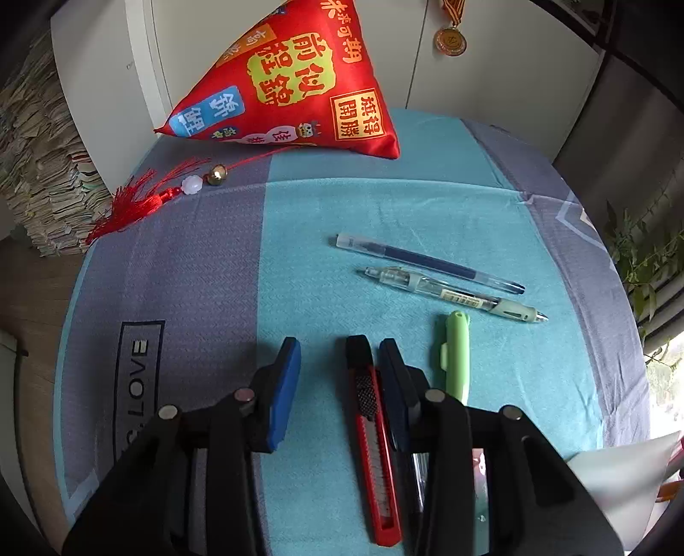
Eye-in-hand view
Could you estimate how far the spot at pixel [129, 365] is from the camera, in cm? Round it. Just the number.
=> 12
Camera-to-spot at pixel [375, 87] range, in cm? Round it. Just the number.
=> 18
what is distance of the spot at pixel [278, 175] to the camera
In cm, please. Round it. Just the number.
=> 20
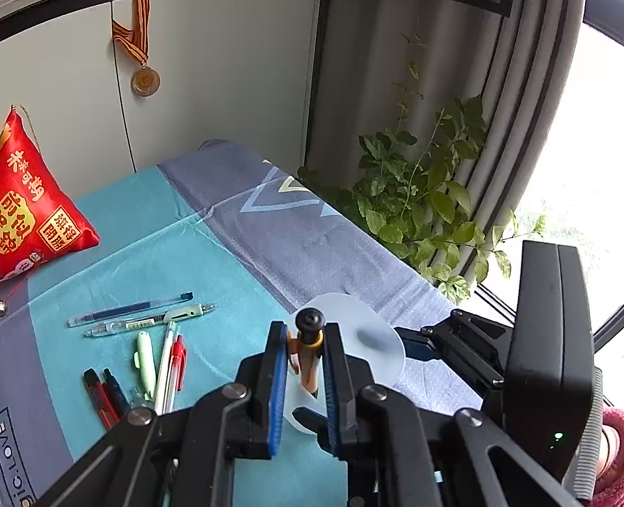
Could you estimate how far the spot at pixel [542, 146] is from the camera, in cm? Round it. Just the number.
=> 50
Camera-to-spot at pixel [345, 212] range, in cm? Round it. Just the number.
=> 67
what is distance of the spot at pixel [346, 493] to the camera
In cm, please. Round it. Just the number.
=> 18
